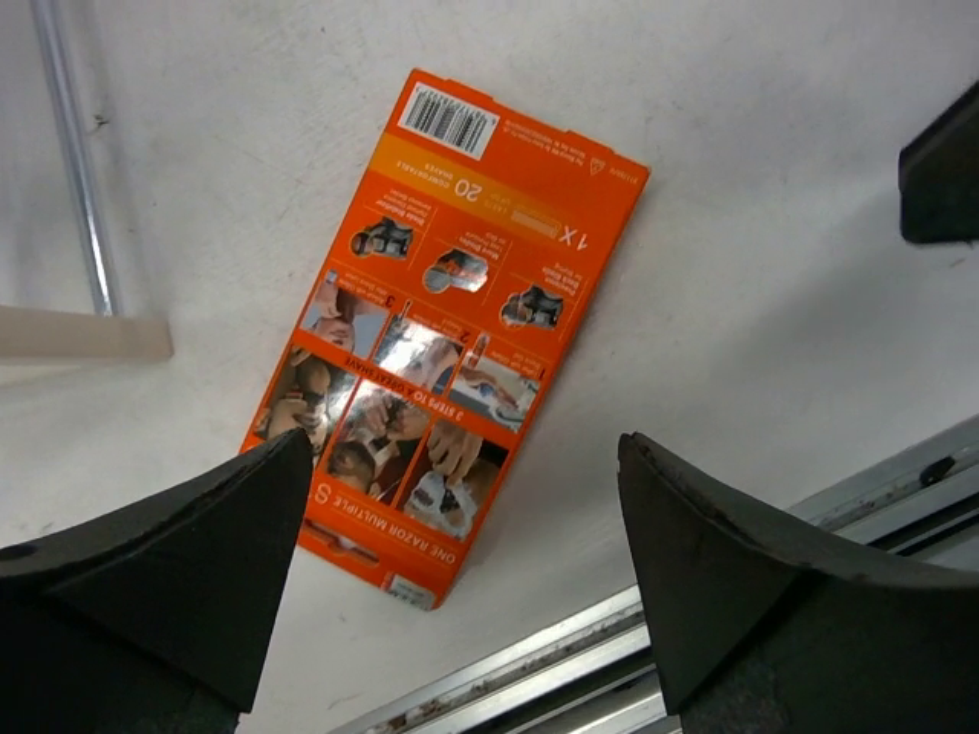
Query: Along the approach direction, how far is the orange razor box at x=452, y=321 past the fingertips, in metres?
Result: That'd be 0.076m.
